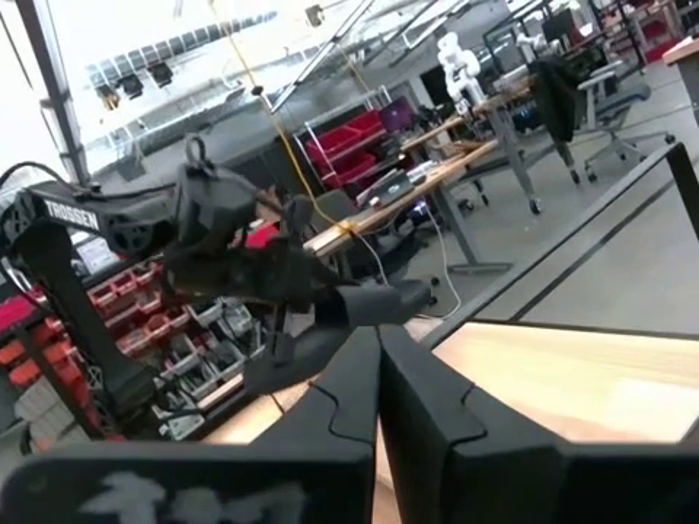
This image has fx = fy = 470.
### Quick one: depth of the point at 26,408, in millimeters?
Approx. 2588 mm.

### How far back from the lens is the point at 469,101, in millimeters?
Approx. 3912 mm.

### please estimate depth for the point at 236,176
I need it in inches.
Approx. 17.9 in.

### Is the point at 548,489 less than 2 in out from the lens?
Yes.

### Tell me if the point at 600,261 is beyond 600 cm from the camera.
No.

